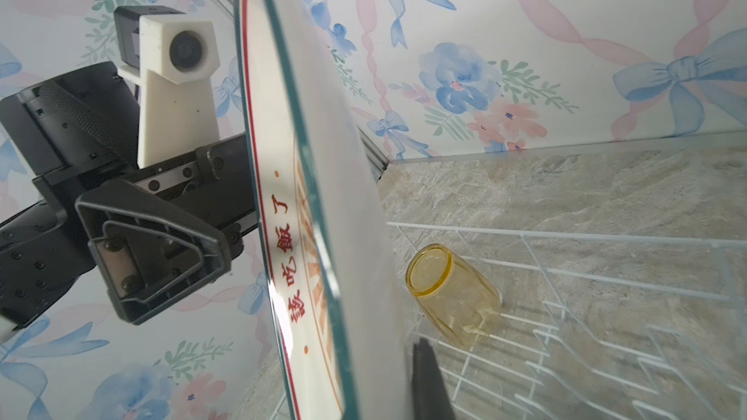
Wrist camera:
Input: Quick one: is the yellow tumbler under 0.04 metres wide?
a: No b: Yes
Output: a
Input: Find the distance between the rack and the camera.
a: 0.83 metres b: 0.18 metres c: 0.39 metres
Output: c
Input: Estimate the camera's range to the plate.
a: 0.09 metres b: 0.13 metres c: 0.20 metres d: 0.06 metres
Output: c
